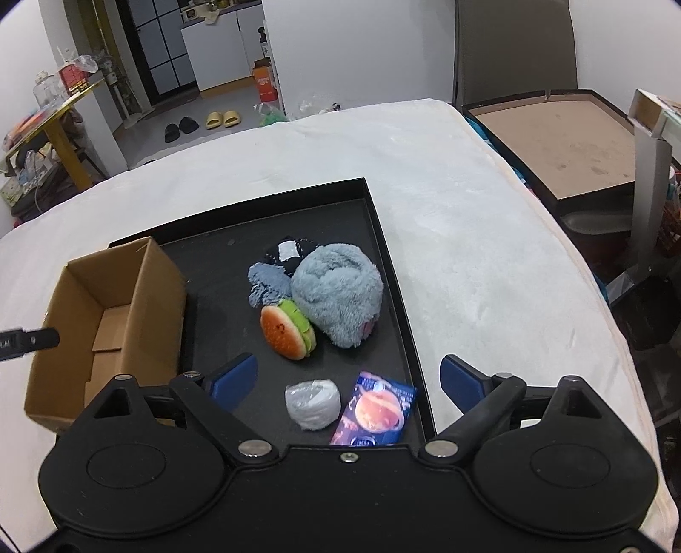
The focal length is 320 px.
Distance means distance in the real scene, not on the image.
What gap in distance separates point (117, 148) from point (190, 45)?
111.5 centimetres

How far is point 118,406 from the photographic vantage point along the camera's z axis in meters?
0.070

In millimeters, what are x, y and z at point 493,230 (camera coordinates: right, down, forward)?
(175, -62, 357)

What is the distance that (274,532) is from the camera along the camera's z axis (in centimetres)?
3.6

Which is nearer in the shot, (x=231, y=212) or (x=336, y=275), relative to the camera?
(x=336, y=275)

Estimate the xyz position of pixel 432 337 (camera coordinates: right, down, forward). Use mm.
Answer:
(78, 53, 289)

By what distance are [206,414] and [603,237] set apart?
1.828 feet

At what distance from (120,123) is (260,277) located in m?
3.169

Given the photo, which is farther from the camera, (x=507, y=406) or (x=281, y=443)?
(x=281, y=443)

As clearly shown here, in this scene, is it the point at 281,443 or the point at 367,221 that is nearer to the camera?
the point at 281,443

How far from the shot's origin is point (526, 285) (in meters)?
0.306

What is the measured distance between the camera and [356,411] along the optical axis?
240mm

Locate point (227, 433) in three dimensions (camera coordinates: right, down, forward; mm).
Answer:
(-27, 33, 60)

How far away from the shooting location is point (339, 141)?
0.538m

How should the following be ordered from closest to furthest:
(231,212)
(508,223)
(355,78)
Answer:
(508,223) → (231,212) → (355,78)

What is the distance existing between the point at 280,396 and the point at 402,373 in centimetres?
11.3

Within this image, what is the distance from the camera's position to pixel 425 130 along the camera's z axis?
0.521 metres

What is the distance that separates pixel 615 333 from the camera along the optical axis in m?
0.254

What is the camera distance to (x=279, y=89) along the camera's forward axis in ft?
4.346

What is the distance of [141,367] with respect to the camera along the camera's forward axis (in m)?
0.212

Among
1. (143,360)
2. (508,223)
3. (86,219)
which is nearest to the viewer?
(143,360)

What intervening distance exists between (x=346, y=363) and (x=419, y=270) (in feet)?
0.418

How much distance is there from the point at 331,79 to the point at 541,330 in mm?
1488
